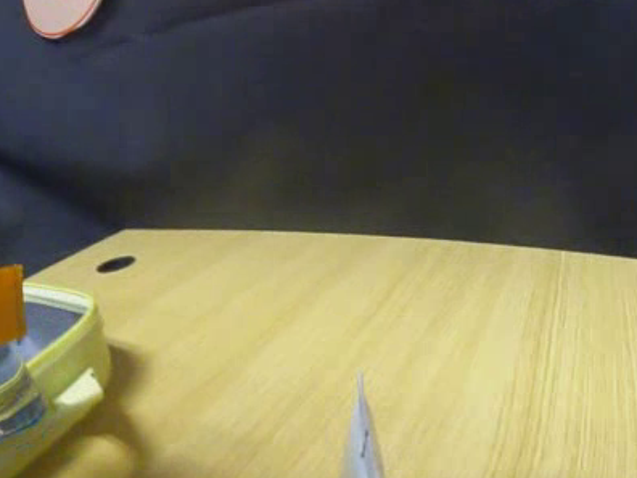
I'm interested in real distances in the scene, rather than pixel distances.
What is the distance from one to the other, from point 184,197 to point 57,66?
12.51 inches

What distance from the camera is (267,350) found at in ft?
1.338

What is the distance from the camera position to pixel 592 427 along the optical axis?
10.21 inches

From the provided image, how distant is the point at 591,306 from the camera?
394mm

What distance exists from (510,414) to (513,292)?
175 mm

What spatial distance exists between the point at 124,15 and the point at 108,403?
532 mm

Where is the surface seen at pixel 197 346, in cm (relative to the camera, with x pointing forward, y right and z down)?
(43.1, -10.6, 10.2)

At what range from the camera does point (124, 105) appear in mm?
654

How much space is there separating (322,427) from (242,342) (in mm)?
145

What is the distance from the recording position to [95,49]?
0.627m

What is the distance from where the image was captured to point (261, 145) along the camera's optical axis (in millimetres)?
605

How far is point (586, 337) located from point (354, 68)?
14.12 inches

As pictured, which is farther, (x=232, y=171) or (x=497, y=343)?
(x=232, y=171)

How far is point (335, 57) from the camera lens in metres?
0.504

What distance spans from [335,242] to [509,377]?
0.324 m

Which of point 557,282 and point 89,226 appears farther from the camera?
point 89,226

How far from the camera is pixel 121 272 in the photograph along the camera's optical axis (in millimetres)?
639

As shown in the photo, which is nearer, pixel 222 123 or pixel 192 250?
pixel 222 123

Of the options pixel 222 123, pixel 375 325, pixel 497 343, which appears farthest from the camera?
pixel 222 123

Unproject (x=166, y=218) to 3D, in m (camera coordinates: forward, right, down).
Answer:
(0.741, -0.222, -0.041)

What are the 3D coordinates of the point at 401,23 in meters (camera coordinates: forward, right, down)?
(0.454, 0.072, -0.239)

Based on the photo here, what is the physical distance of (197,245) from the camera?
2.242 feet

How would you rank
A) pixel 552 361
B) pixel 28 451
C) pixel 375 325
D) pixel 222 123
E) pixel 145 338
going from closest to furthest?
pixel 28 451 < pixel 552 361 < pixel 375 325 < pixel 145 338 < pixel 222 123
